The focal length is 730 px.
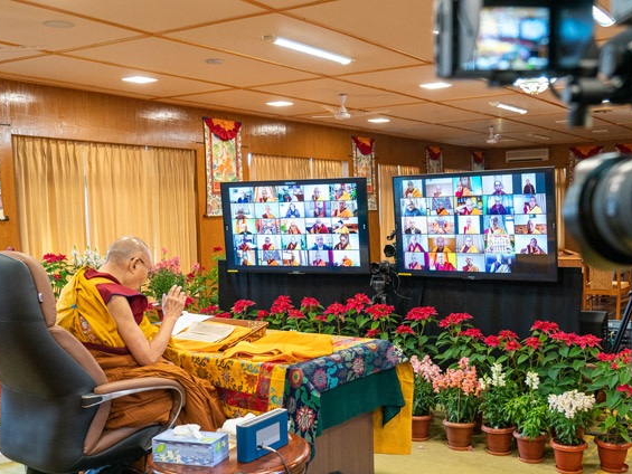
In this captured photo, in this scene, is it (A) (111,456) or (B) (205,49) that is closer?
(A) (111,456)

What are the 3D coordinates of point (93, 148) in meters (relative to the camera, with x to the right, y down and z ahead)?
(-2.20, -0.88, 7.24)

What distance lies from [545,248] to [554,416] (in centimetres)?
88

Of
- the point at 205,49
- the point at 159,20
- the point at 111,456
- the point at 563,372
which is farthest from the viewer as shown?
the point at 205,49

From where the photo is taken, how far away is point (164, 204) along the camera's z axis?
798cm

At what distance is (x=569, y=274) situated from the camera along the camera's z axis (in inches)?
155

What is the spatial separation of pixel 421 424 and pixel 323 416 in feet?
4.46

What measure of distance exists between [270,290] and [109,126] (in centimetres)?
309

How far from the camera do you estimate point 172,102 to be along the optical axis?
26.0ft

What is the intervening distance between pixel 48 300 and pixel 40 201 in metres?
4.55

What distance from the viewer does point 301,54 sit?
558 centimetres

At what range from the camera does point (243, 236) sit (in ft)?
17.1

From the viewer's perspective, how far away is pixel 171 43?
517 centimetres

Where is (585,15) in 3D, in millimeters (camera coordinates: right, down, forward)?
(394, -325, 1055)

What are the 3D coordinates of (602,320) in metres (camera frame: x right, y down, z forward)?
(1.64, 0.48, 4.13)

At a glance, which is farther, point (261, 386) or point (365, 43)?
point (365, 43)

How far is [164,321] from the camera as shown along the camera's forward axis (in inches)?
120

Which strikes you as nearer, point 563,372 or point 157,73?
point 563,372

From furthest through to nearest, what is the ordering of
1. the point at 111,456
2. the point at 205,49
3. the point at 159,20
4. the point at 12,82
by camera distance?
the point at 12,82
the point at 205,49
the point at 159,20
the point at 111,456

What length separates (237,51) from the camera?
18.1ft

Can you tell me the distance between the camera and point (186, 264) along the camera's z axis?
27.1 ft

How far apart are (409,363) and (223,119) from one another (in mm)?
5786

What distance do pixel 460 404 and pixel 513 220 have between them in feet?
3.48
